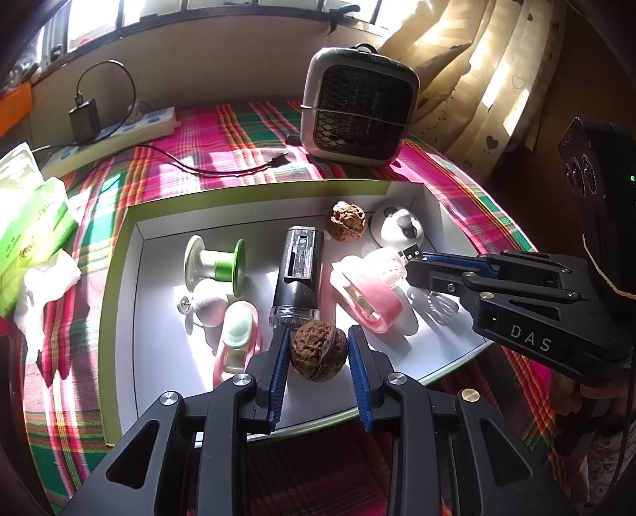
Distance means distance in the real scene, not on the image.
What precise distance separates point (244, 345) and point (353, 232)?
104 millimetres

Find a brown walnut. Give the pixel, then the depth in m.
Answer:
[318, 350], 0.104 m

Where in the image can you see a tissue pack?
(28, 234)

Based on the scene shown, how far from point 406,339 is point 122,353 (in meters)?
0.167

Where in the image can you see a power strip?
(119, 131)

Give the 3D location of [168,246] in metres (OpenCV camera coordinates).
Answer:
(-0.108, -0.017, 0.153)

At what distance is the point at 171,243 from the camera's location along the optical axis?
0.507ft

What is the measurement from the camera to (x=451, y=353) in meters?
0.142

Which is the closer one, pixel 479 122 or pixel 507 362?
pixel 507 362

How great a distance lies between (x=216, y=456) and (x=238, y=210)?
0.152 meters

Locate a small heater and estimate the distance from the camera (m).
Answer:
(358, 107), 0.201 m

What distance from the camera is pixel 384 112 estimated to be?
205mm

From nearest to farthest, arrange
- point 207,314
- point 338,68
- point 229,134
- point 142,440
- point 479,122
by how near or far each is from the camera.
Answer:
point 142,440
point 207,314
point 338,68
point 229,134
point 479,122

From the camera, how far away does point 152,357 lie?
109 mm

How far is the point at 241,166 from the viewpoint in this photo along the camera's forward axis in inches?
9.00

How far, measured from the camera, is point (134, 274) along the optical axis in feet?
0.430

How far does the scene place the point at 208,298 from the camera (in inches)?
4.50

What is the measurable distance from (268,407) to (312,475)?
0.212ft

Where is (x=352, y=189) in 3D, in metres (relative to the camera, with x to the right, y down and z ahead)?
(0.027, -0.064, 0.185)

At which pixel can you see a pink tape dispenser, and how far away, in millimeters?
[370, 286], 134 millimeters

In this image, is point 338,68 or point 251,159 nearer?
point 338,68

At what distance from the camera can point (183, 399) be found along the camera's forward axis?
0.065 m

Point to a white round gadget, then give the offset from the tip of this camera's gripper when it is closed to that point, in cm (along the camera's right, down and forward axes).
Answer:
[398, 228], offset (6.1, -6.6, 4.7)
